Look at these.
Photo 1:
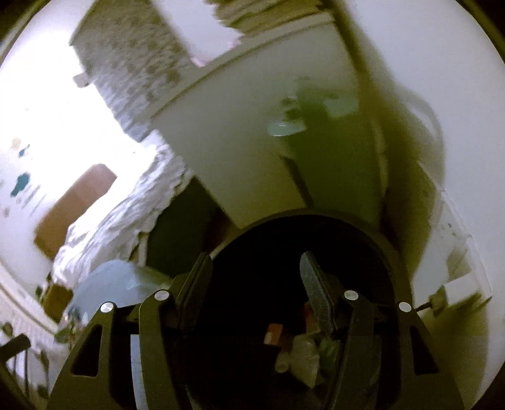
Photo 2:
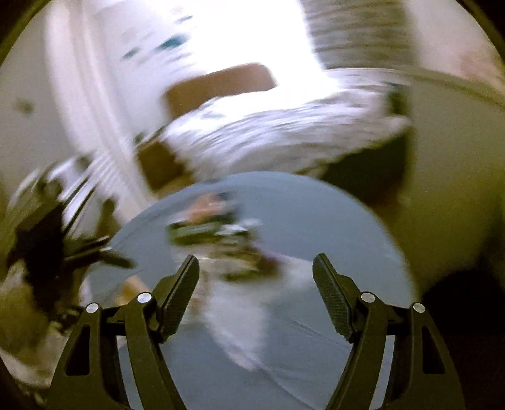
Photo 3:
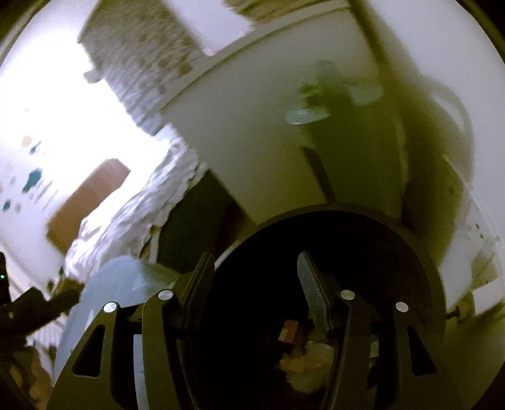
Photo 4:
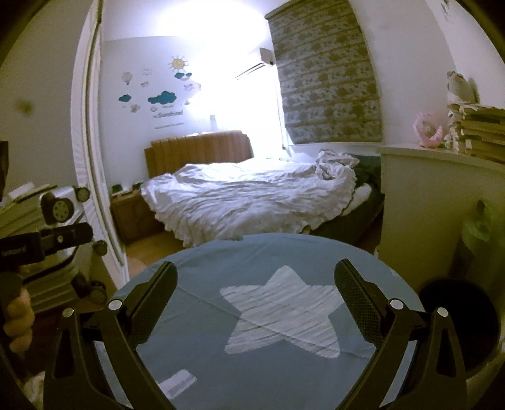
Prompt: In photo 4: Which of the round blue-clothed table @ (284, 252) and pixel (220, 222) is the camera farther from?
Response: pixel (220, 222)

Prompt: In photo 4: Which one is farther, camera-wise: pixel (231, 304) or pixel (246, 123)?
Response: pixel (246, 123)

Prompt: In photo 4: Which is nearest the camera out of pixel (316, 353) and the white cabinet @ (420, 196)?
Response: pixel (316, 353)

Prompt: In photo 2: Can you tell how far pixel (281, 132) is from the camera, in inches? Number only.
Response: 28.4

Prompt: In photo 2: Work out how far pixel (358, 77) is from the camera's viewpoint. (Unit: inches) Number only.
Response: 46.8

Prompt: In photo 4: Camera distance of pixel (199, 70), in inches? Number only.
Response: 90.1

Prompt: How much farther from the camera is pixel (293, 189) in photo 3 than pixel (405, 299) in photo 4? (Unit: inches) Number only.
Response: 14.7

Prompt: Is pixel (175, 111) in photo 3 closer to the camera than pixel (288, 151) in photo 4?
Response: Yep.

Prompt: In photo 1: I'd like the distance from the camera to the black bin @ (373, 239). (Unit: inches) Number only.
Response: 6.8

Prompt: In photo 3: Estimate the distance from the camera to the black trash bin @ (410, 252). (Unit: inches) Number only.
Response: 5.1

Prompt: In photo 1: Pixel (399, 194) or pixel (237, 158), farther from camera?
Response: pixel (237, 158)

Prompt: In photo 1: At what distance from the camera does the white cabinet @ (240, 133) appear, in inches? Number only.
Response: 19.4

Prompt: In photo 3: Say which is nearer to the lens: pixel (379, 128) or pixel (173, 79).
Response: pixel (379, 128)

